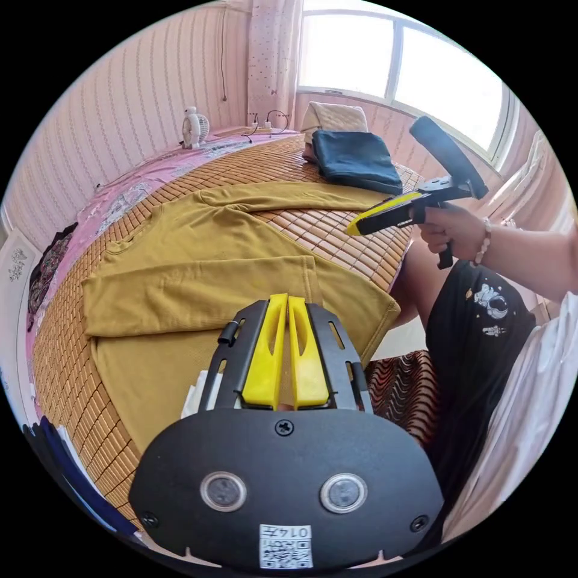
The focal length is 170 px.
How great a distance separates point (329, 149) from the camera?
379 mm

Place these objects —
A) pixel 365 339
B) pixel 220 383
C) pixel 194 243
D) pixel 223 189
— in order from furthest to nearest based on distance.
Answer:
pixel 223 189 > pixel 194 243 > pixel 365 339 > pixel 220 383

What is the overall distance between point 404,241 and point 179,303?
42.0 cm

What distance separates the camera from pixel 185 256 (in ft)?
0.826

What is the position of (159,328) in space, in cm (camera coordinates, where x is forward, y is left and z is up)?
(18.5, 17.9, -4.5)

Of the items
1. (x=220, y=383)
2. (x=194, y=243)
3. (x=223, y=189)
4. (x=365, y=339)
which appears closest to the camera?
(x=220, y=383)

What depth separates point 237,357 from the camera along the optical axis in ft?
0.242

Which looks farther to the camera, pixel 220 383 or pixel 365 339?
pixel 365 339

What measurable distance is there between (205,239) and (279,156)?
0.494 m

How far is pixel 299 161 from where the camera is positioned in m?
0.495

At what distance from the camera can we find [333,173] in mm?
371

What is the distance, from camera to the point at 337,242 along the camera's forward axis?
0.944 ft

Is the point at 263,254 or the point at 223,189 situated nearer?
the point at 263,254

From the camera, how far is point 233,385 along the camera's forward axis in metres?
0.062

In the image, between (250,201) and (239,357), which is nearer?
(239,357)

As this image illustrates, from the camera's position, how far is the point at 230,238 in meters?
0.278

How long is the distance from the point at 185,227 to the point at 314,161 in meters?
0.465

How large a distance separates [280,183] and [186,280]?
1.083ft

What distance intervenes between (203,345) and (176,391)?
6.7 centimetres

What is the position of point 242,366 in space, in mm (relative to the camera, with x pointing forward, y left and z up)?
(70, 22, -32)

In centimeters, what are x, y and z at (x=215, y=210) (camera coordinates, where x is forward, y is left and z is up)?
(31.6, 16.3, 18.1)

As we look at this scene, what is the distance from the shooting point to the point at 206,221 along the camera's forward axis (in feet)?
0.998

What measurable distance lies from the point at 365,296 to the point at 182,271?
27.8cm
